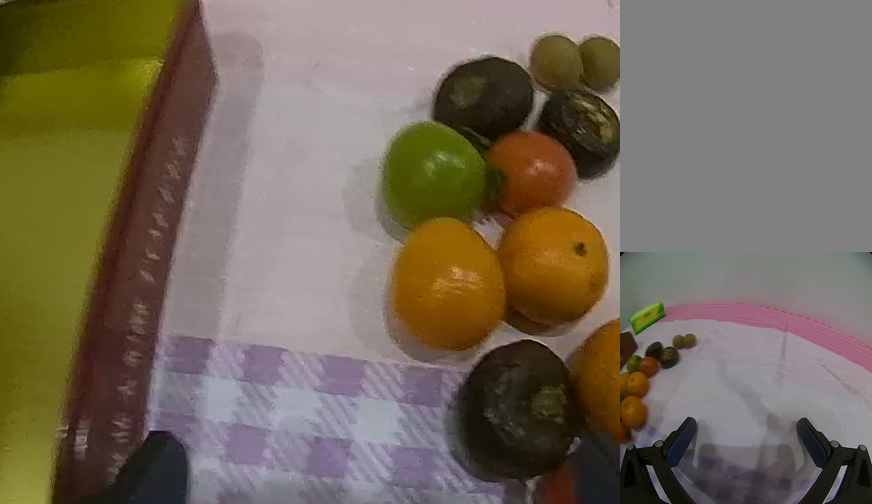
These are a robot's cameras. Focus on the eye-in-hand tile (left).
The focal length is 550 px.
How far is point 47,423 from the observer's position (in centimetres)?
17.2

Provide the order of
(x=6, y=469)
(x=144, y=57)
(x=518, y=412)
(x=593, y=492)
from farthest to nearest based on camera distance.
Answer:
(x=144, y=57), (x=6, y=469), (x=518, y=412), (x=593, y=492)

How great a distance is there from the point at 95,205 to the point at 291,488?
0.13 m

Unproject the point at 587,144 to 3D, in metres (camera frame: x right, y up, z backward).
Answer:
(0.105, 0.043, -0.190)

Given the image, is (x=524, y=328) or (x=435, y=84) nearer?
(x=524, y=328)

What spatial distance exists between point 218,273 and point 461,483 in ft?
0.35

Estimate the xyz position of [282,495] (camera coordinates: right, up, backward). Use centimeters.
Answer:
(-1.0, -7.4, -15.7)

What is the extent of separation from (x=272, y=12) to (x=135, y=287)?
165 millimetres

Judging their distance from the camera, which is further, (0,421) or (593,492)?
(0,421)

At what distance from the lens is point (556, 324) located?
6.43 inches

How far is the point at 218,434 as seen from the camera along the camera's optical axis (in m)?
0.17

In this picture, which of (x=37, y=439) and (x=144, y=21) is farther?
(x=144, y=21)

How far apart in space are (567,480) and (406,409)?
2.17 inches

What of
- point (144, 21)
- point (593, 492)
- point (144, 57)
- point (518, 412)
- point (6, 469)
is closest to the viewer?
point (593, 492)

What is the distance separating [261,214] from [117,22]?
0.11 meters

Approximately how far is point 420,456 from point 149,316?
9.8 cm

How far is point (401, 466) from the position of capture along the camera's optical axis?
15.8 cm

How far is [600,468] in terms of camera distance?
0.08m

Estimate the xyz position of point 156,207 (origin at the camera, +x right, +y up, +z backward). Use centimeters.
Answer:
(-5.1, 1.5, -17.7)

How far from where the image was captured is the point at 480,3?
0.834 feet

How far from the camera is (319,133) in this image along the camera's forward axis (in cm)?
21.9

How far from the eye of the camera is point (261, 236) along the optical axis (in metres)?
0.20

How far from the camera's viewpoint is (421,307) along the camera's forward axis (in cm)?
15.6
